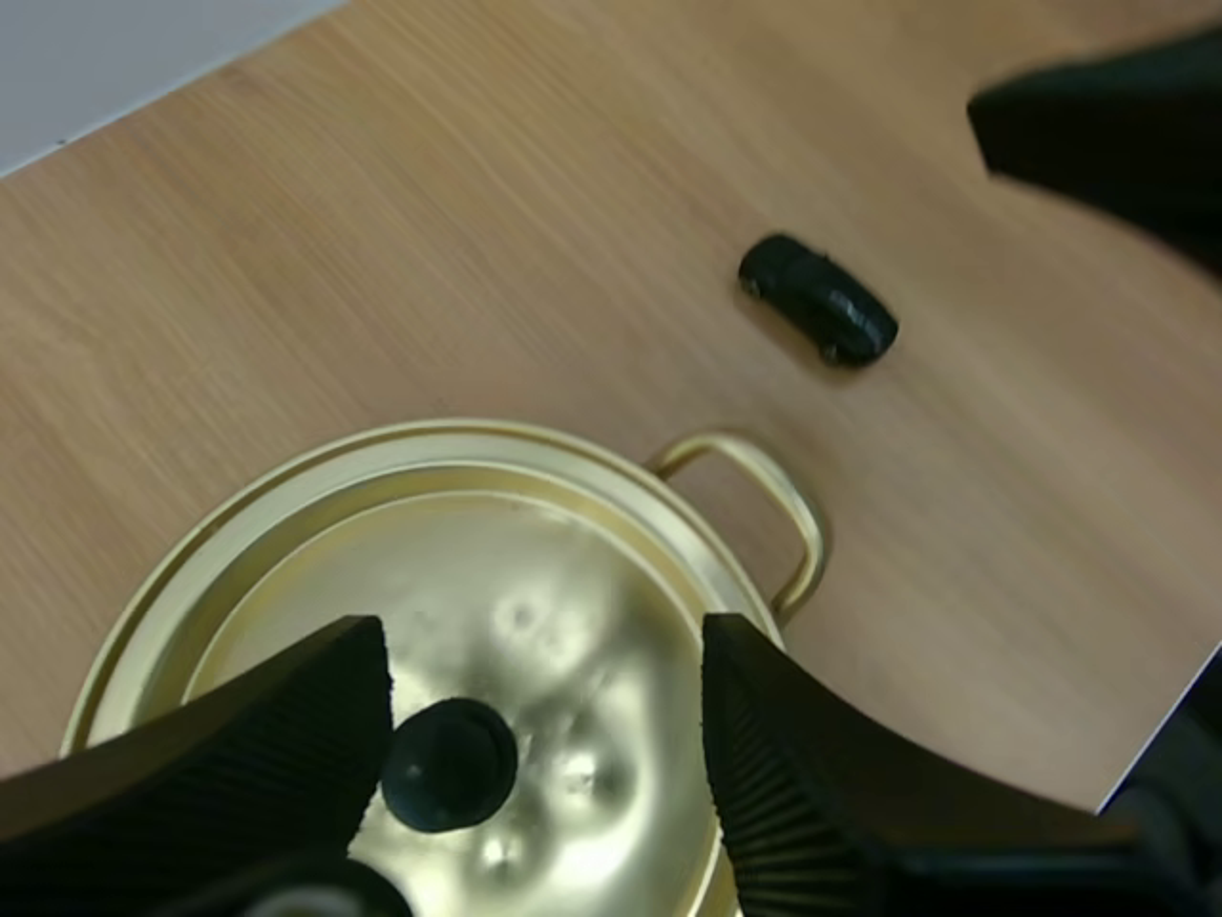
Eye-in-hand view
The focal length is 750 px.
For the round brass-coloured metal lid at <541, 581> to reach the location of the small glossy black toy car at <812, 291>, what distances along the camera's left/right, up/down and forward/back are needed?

94mm to the right, 97mm up, 92mm forward

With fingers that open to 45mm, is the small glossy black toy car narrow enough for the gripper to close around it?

yes

